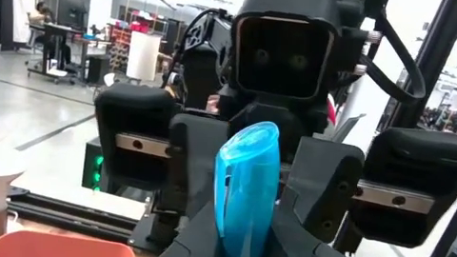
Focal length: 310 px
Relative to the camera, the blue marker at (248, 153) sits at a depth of 0.069 m.
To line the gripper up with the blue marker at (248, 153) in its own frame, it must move 0.034 m up.
